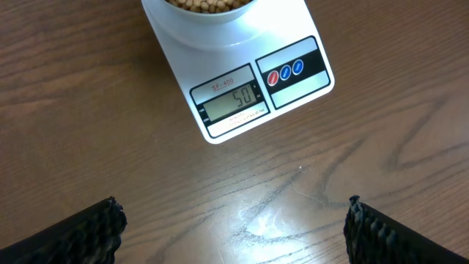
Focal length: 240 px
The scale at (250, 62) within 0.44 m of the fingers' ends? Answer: Yes.
